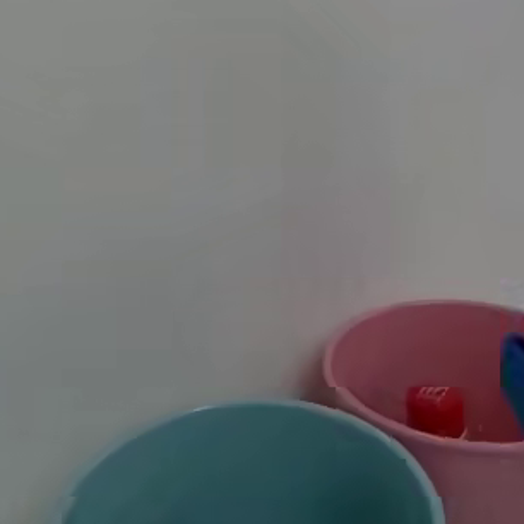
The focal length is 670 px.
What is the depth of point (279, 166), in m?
0.393
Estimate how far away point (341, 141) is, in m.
0.423
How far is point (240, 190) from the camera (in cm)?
37.7
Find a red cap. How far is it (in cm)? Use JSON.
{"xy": [432, 410], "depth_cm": 43.5}
